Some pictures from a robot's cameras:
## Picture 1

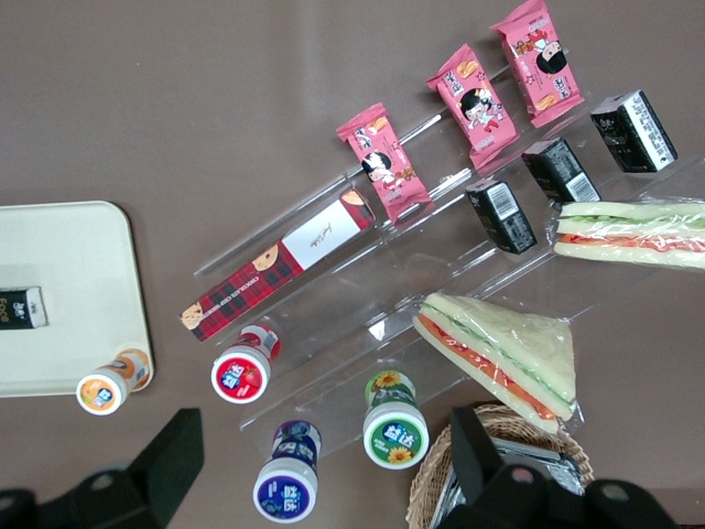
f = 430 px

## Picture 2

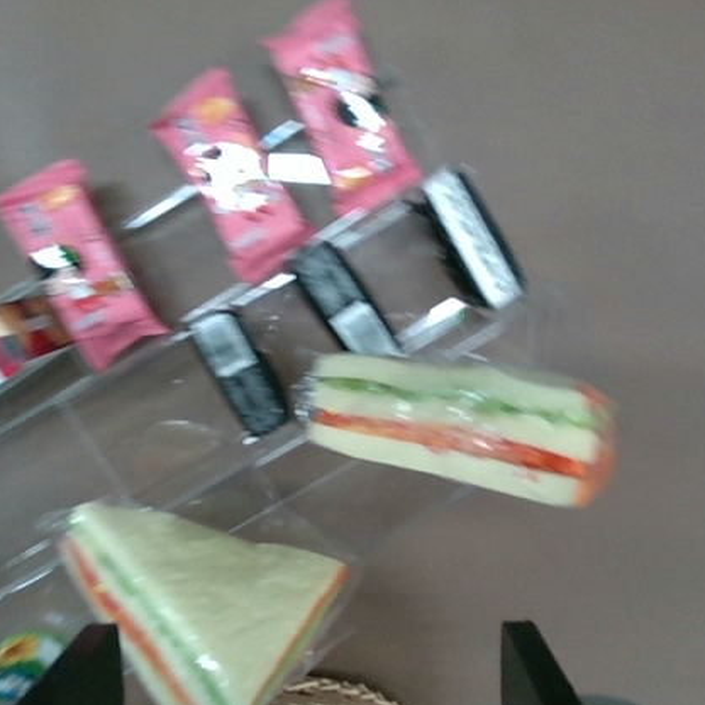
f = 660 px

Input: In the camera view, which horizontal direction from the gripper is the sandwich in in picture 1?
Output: right
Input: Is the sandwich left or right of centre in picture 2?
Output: left
